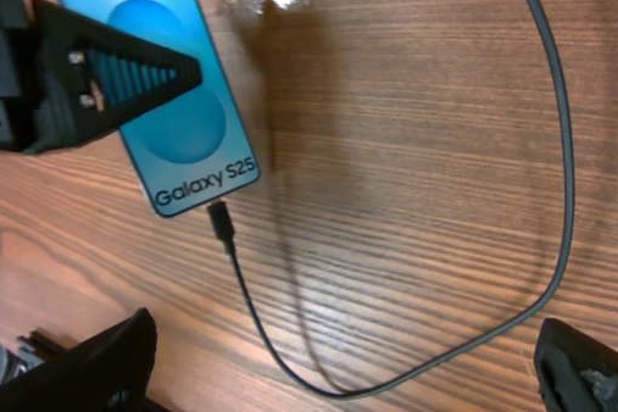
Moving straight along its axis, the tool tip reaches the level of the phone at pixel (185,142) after 5.6 in.
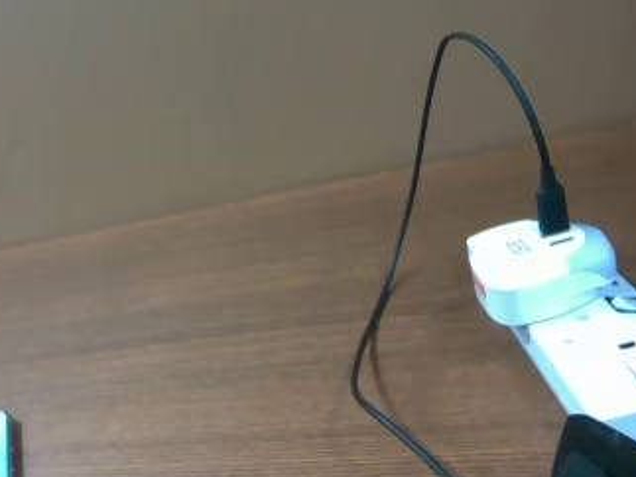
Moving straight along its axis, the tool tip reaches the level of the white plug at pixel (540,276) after 8.1 in.
